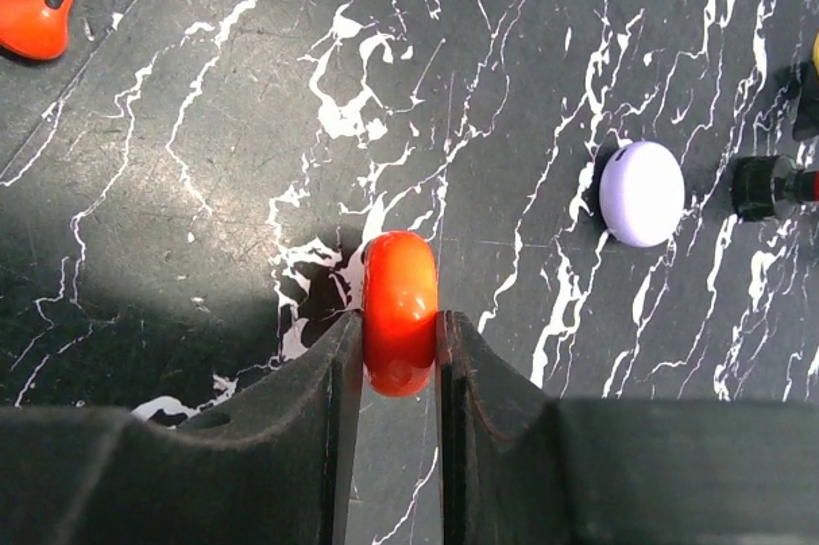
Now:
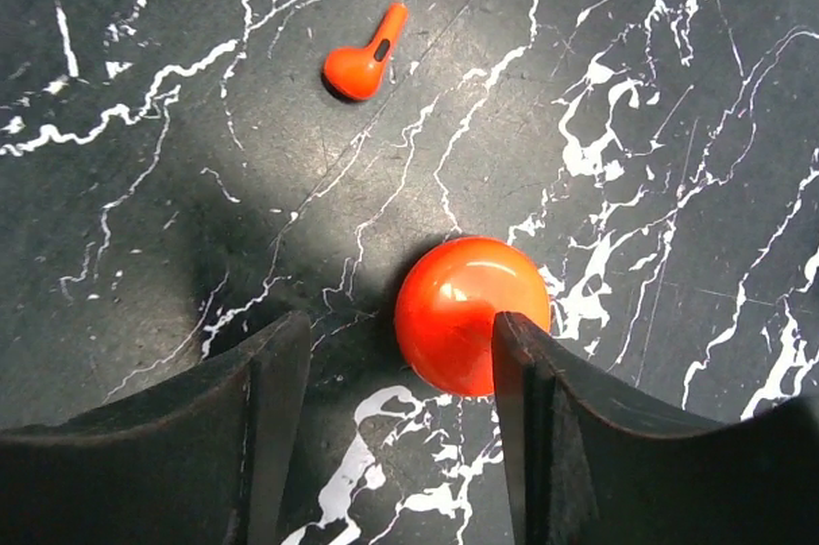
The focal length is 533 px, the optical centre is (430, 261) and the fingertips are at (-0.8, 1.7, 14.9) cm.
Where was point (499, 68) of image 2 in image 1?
[229, 21]
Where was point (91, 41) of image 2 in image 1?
out of view
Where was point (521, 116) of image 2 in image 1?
[264, 76]
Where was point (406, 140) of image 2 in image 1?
[122, 110]
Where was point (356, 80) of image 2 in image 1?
[30, 34]
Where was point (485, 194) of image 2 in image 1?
[234, 166]
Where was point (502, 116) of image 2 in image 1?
[241, 76]
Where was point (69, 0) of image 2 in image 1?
out of view
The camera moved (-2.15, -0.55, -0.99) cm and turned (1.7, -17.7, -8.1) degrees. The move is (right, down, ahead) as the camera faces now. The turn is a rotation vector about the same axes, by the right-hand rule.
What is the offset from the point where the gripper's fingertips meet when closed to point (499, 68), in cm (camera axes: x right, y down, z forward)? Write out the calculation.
In image 1: (229, 21)
Lens distortion: small
Without the rotation = (229, 21) rotated by (-1.7, 17.7, 8.1) degrees = (435, 39)
Parallax in x = 435 - 499 = -64 px
Pixels from centre = 435 - 430 = 5 px
Depth = (focal length · move right - pixels from centre · move ahead) / parallax = (533 · (-2.15) - 5 · (-0.99)) / (-64) = (-1145.95 - (-4.95)) / (-64) = -1141 / (-64) = 17.8 cm
Right of the camera = (x - centre x) · depth / focal length = (499 - 430) · 17.8 / 533 = 2.3 cm
Down from the camera = (y - centre y) · depth / focal length = (68 - 261) · 17.8 / 533 = -6.4 cm
From the fingertips = (right, down, depth) - fingertips = (2.3, -6.4, 17.8) - (-0.8, 1.7, 14.9) = (3.1, -8.1, 2.9) cm
If I closed now, would that point be between the fingertips? no
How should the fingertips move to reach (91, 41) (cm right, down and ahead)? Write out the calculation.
In image 1: out of view, so can't triangulate
Depth by eye ≈ 14.0 cm
Right of the camera ≈ -9.0 cm
Down from the camera ≈ -5.9 cm
From the fingertips = (right, down, depth) - fingertips = (-9.0, -5.9, 14.0) - (-0.8, 1.7, 14.9) = (-8.2, -7.6, -0.9) cm
If I closed now, would that point be between the fingertips? no
